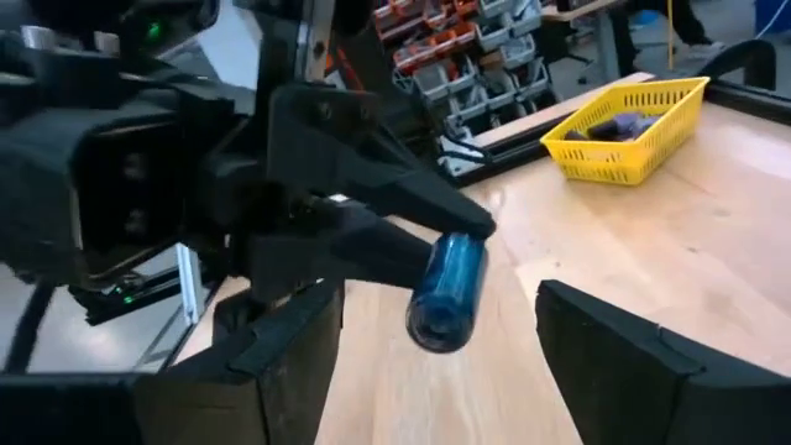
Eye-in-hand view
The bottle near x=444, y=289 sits 0.006 meters from the gripper's fingertips.
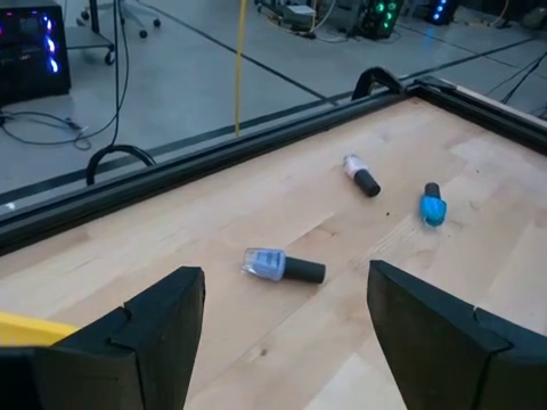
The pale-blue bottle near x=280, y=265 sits 0.172 meters from the gripper's fingertips.
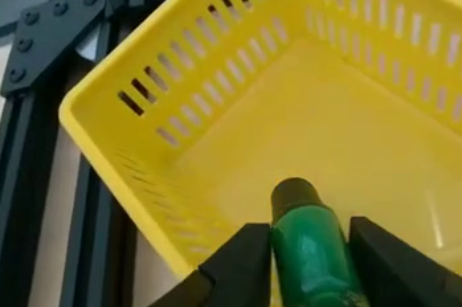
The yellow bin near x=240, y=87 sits 0.105 meters from the gripper's fingertips.
